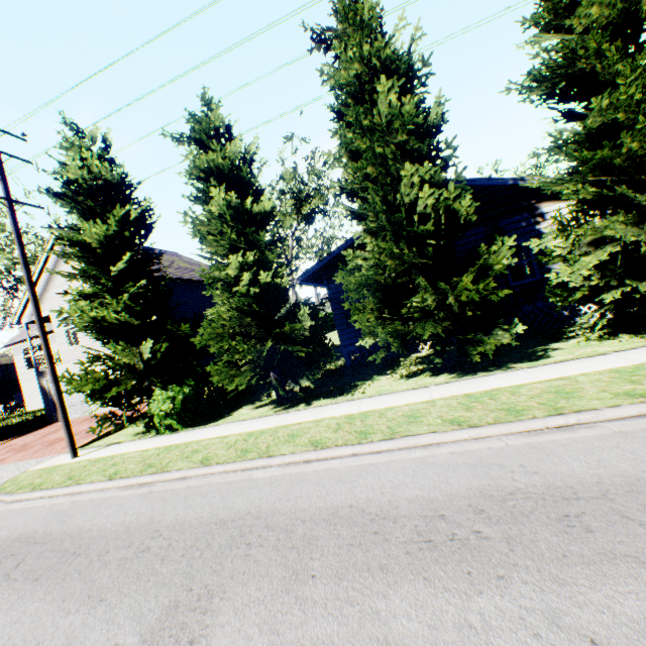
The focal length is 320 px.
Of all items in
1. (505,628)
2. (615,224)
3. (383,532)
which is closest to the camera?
(505,628)

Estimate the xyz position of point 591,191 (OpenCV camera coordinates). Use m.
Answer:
(7.27, -3.56, 8.73)

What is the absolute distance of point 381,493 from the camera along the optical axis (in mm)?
4340

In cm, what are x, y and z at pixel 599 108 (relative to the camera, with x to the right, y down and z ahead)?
(654, -508, 765)

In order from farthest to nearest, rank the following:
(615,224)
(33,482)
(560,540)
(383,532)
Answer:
(33,482) > (615,224) > (383,532) > (560,540)

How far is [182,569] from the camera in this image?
381 centimetres

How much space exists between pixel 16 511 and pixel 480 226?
53.4ft

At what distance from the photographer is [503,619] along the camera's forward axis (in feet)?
7.65

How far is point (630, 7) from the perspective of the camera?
737 cm

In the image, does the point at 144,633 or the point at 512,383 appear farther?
the point at 512,383

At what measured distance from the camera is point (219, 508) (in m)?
5.07

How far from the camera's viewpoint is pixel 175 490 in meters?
6.26

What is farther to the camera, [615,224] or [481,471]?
[615,224]

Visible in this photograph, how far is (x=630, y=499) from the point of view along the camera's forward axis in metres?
3.14

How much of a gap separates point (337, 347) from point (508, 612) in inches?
665

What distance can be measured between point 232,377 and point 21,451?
42.2 ft

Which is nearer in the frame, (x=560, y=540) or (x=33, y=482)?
(x=560, y=540)

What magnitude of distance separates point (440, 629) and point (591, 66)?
11455mm

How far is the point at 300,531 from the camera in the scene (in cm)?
396

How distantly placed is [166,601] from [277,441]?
3.88 meters

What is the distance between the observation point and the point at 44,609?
3736 mm

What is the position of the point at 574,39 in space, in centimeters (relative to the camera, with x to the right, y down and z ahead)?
(632, -710, 810)

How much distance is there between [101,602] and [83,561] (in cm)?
131
